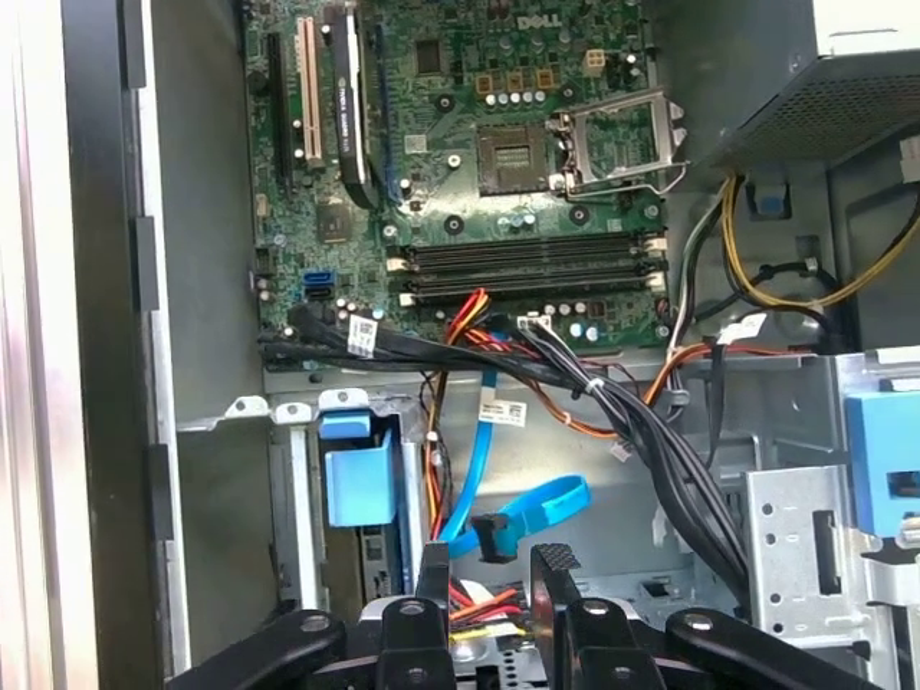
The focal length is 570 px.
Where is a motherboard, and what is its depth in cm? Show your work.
Pixel: (489, 144)
Opposite edges: (252, 176), (667, 176)
Span in the image = 667 - 252 = 415 px
True span ≈ 24.4 cm
Distance from the camera = focal length × true span / span in the image = 570 × 24.4 / 415 = 33.5 cm
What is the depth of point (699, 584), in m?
0.33
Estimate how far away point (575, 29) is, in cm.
34.4
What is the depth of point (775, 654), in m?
0.10
